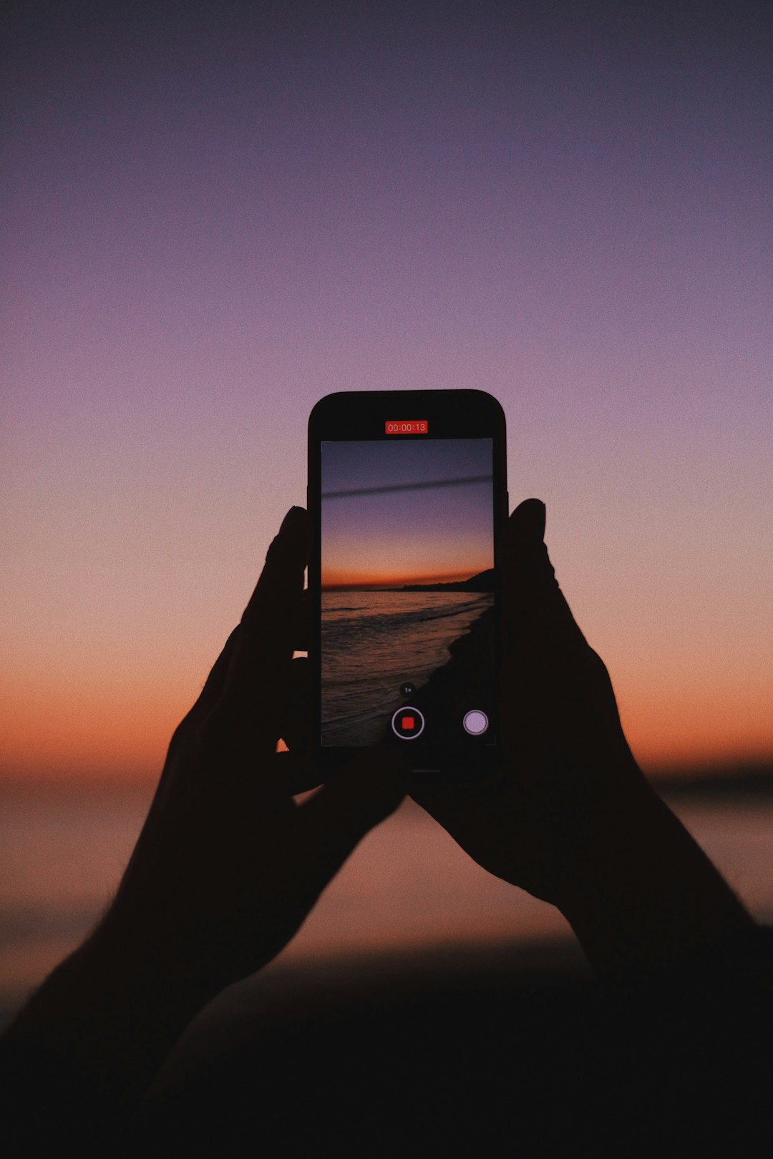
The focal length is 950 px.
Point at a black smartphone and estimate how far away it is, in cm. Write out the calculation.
Location: (408, 579)
Endpoints: (404, 390), (419, 777)
Size in the image = √((419 - 404)² + (777 - 390)²) = 387 px
True size ≈ 14.2 cm
Depth = focal length · true size / size in the image = 950 · 14.2 / 387 = 34.9 cm
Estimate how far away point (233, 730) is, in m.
0.255
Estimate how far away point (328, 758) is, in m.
0.332
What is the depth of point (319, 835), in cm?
24.6
